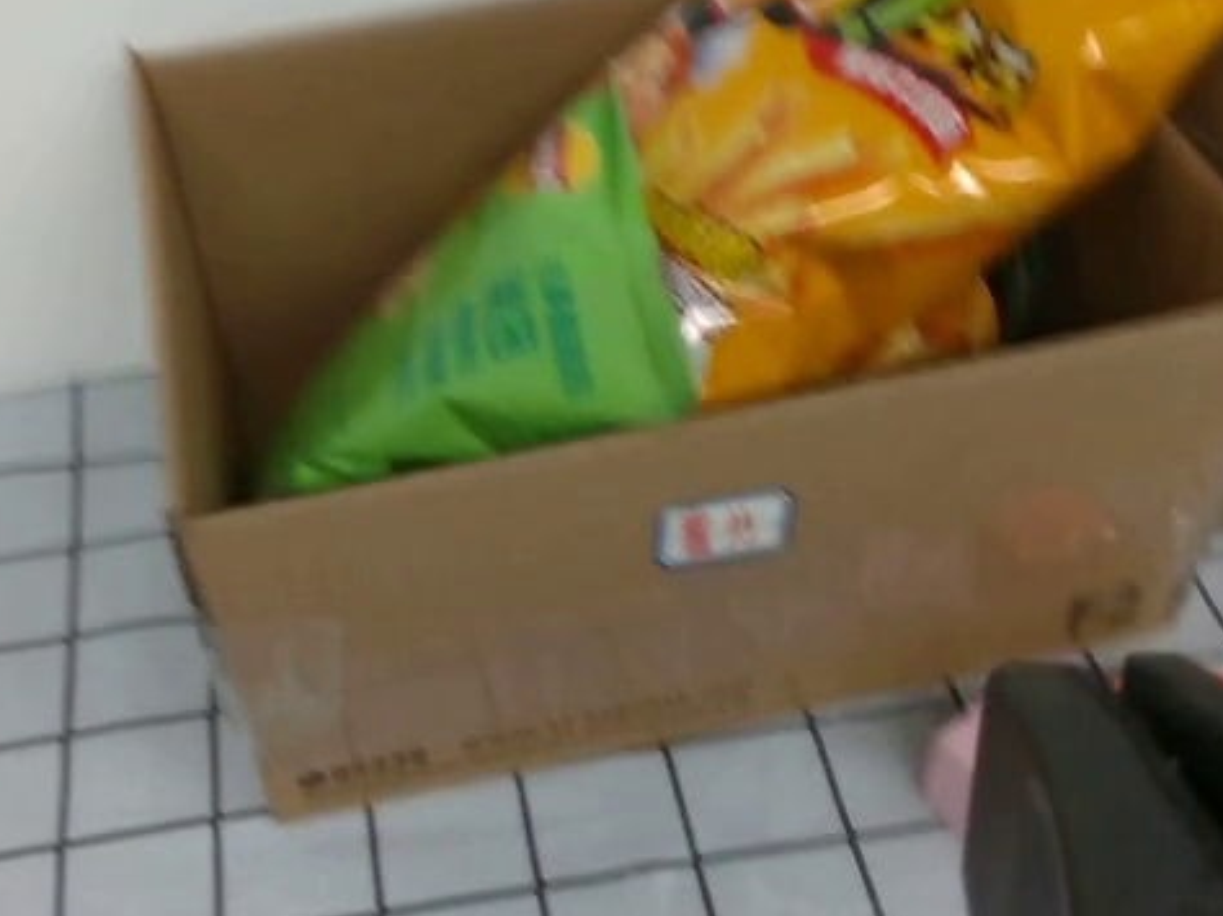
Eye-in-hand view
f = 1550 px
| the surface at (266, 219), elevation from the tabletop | 8.1 cm |
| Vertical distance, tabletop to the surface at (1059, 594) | 4.2 cm |
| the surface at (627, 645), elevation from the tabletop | 6.7 cm |
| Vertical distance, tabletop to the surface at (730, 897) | 0.0 cm |
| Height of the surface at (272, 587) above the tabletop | 12.8 cm |
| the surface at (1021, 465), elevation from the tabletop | 11.4 cm |
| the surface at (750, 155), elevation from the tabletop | 15.2 cm |
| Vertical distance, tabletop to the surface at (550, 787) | 0.0 cm |
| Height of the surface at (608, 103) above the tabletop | 16.1 cm |
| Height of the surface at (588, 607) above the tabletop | 9.1 cm |
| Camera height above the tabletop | 44.9 cm |
